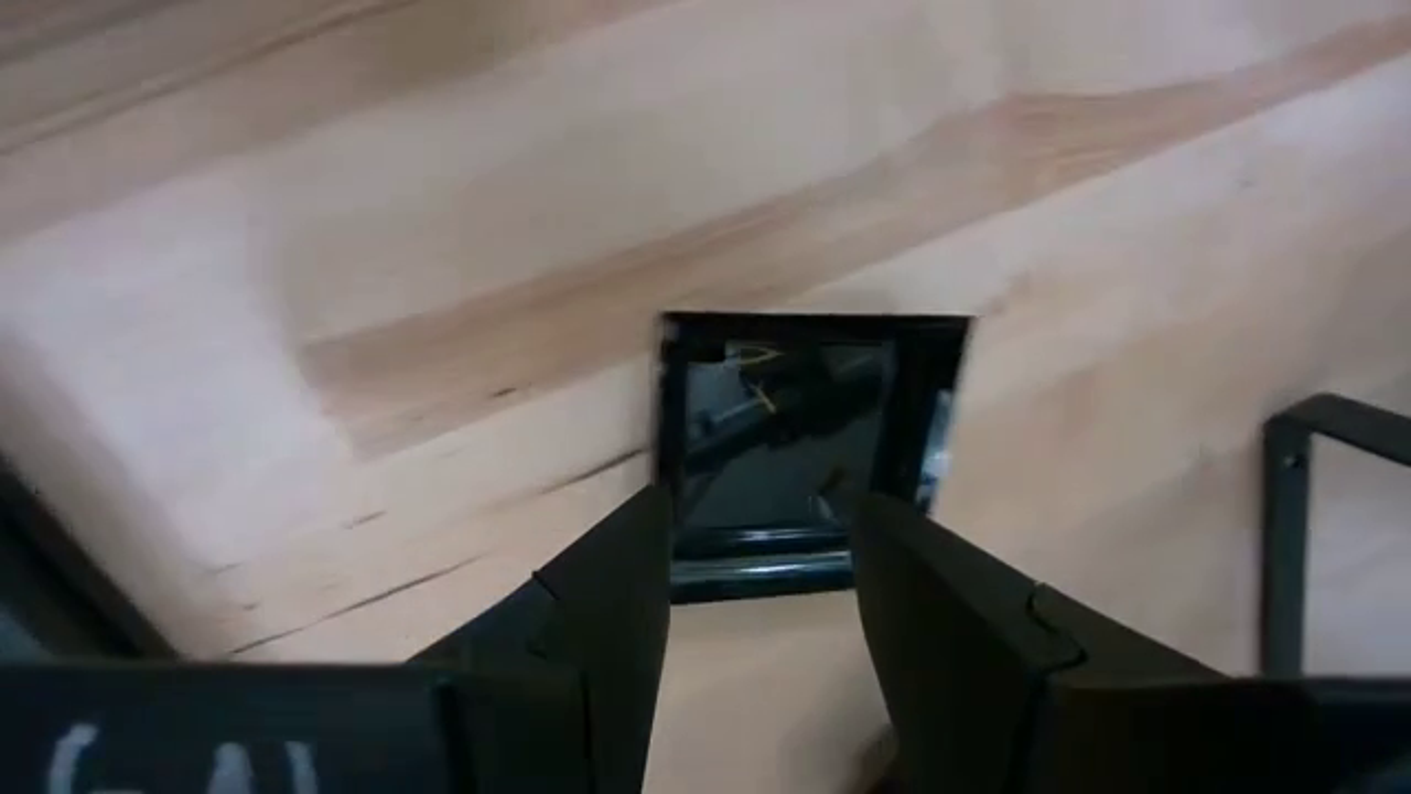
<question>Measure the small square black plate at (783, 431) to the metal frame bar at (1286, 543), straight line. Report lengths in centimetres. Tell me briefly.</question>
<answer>Around 17.3 centimetres, point to point.</answer>
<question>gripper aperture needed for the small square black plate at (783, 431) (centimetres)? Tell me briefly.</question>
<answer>About 6.6 centimetres.</answer>
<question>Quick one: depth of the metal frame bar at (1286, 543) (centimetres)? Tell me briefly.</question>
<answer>About 21.3 centimetres.</answer>
